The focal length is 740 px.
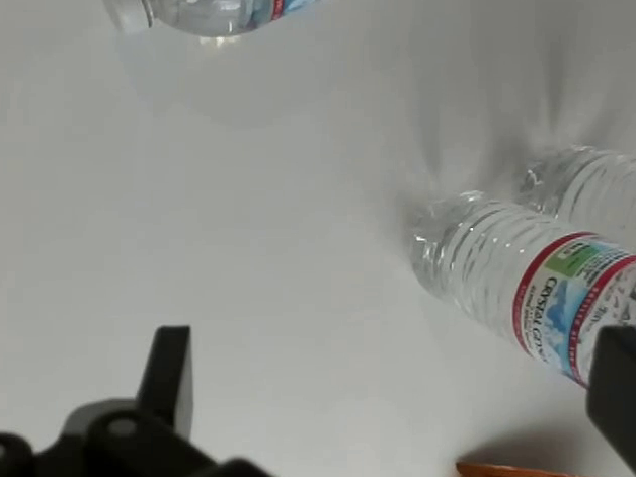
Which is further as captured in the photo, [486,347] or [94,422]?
[486,347]

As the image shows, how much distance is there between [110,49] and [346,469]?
11.17 inches

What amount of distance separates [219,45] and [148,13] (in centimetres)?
6.0

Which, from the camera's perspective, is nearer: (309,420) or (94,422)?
(94,422)

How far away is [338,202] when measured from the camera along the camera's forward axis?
0.407 meters

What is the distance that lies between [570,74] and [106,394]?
0.319 meters

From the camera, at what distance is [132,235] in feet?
1.185

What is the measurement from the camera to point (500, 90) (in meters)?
0.432

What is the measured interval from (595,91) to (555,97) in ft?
0.095

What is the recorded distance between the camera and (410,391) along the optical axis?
464 mm

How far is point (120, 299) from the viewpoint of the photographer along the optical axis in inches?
14.46

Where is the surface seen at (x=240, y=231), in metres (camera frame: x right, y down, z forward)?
(-0.041, -0.004, 0.386)

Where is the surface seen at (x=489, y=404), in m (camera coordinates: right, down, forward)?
(0.112, 0.110, 0.496)

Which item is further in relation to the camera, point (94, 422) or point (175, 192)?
point (175, 192)

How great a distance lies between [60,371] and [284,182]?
0.491 feet

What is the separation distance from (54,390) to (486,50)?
293 millimetres

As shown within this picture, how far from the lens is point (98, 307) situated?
363 mm

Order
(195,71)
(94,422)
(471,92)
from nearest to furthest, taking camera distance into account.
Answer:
(94,422)
(195,71)
(471,92)

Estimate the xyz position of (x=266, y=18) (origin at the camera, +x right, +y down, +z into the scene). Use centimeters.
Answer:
(-2.2, -9.1, 31.0)

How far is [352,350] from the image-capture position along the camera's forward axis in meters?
0.437

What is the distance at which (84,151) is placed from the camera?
341 mm

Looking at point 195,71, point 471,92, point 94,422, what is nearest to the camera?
point 94,422

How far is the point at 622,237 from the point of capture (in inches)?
15.76
